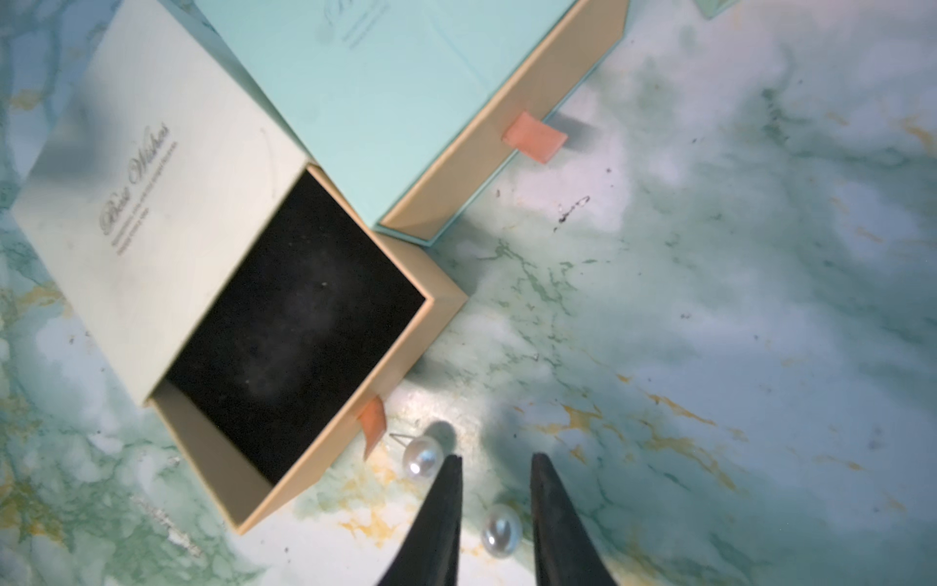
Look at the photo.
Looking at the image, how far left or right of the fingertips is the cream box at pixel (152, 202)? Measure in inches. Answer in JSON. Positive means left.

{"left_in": 4.2}

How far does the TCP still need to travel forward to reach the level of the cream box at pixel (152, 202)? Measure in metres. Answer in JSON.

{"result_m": 0.040}

